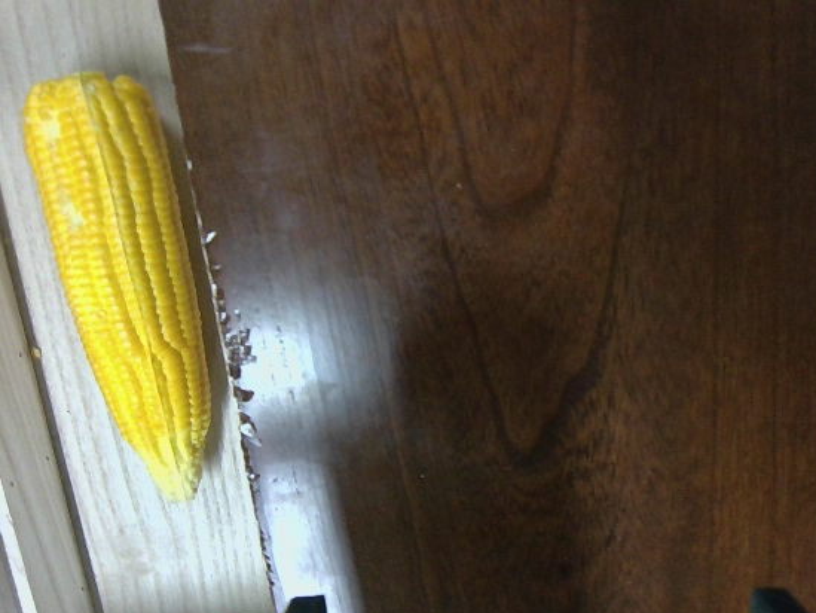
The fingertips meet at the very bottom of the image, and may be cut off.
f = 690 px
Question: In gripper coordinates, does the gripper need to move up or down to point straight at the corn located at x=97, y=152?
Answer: In the tool frame, the vertical direction toward the corn located at x=97, y=152 is up.

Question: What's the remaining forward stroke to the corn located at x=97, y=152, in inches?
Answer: About 4.6 in, forward only.

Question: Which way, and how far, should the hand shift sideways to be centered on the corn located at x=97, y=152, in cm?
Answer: Roughly 16.0 cm left for the corn located at x=97, y=152.

